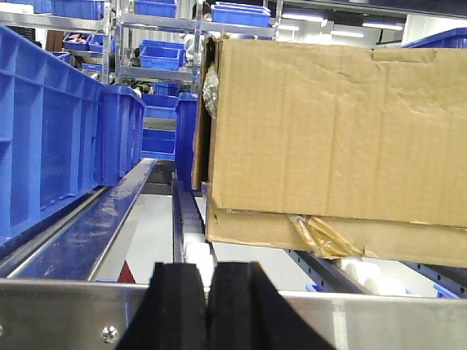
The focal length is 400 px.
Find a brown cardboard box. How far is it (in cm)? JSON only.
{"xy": [337, 137], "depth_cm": 36.3}
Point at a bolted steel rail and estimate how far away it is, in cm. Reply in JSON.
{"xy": [27, 325], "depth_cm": 20.6}
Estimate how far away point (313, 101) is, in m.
0.361
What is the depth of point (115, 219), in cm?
38.0
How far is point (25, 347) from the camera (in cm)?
19.8
